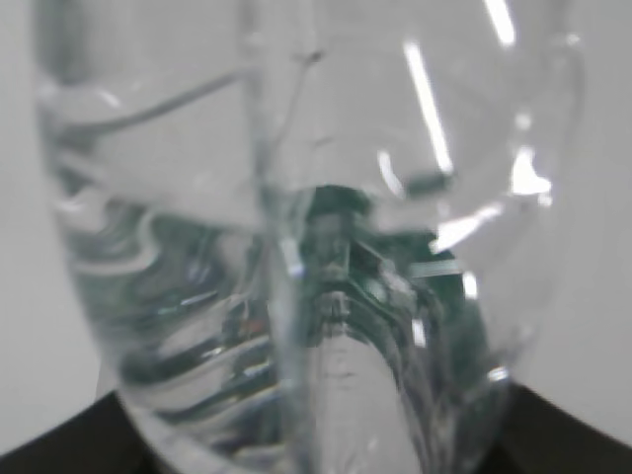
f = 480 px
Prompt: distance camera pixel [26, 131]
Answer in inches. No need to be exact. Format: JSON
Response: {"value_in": 16}

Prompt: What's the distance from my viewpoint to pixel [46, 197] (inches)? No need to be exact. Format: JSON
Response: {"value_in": 16}

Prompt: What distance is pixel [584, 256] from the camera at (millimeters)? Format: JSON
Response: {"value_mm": 321}

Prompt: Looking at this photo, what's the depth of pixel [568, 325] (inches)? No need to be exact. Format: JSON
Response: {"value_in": 13}

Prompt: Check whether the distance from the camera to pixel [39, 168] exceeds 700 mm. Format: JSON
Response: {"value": false}

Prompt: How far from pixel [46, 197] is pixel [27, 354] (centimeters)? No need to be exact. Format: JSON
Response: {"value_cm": 13}

